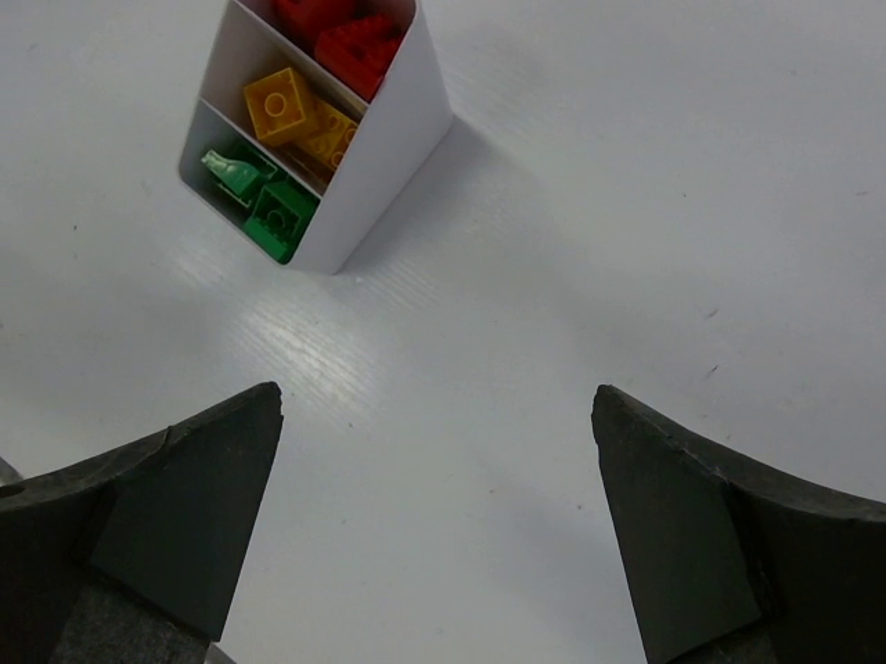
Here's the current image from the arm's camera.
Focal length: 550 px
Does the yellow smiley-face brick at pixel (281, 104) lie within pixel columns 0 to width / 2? yes
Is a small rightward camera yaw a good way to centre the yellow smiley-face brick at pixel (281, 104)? no
